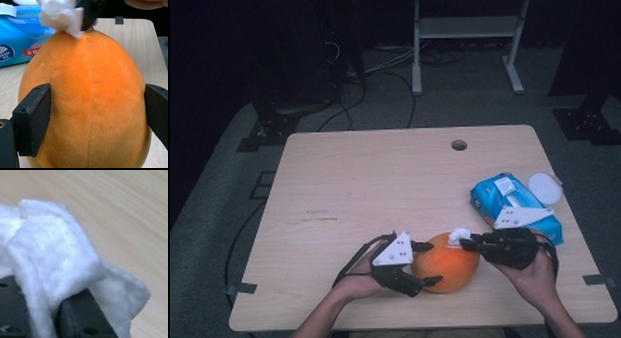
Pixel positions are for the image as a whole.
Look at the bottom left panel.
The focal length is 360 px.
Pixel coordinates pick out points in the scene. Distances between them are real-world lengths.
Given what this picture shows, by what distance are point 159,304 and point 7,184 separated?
17.9cm

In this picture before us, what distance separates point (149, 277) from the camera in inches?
10.46

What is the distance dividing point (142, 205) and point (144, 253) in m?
0.055

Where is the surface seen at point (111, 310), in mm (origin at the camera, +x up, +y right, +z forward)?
(-17, 7, 108)

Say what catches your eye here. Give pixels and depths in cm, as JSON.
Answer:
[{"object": "white wipe", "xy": [40, 258], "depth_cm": 9.6}]

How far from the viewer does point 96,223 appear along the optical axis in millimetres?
303

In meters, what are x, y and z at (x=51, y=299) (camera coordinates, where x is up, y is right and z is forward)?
(-0.011, -0.008, 0.090)

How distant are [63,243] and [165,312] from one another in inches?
6.43

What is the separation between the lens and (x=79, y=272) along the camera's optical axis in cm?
9.3

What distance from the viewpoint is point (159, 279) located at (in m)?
0.265

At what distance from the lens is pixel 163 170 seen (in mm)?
353

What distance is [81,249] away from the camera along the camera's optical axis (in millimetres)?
97

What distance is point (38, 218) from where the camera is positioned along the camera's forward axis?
0.356ft

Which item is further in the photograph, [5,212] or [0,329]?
[5,212]

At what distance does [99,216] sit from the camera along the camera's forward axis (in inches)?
12.16

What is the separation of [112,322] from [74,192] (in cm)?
23.5

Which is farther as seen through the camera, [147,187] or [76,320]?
[147,187]

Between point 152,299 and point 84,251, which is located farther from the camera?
point 152,299
